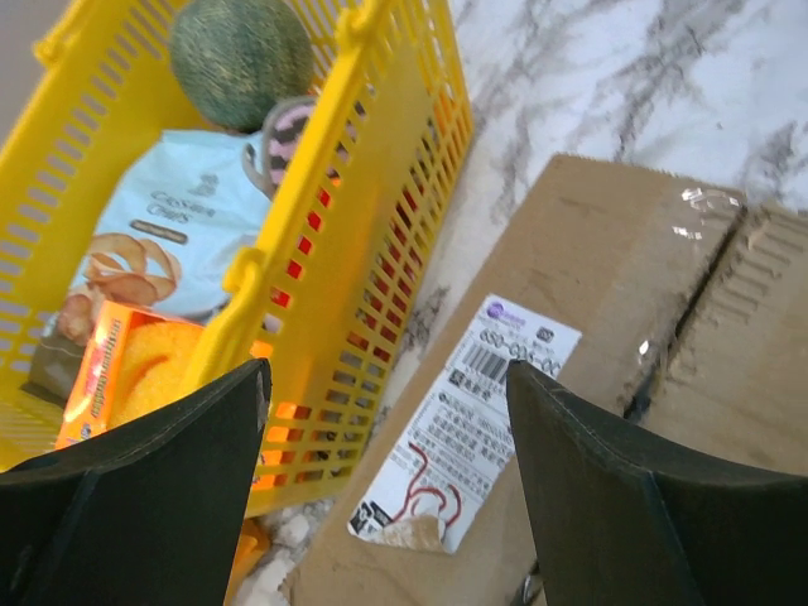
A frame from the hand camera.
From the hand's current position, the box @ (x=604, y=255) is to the right.
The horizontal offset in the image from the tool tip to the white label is 2.4 cm to the right.
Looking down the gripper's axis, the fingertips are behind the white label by 0.6 cm.
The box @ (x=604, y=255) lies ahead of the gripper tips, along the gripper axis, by 7.9 cm.
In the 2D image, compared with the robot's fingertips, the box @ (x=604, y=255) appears higher.
